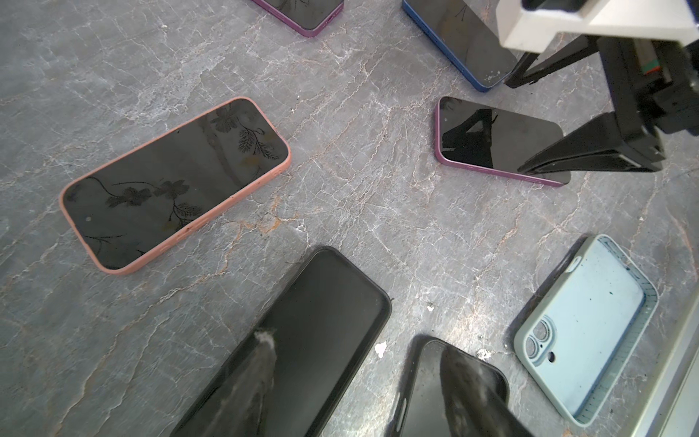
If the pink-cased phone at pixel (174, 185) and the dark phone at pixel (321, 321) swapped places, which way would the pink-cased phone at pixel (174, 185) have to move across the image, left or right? Right
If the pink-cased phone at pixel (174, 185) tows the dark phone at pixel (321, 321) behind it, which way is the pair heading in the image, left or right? Left
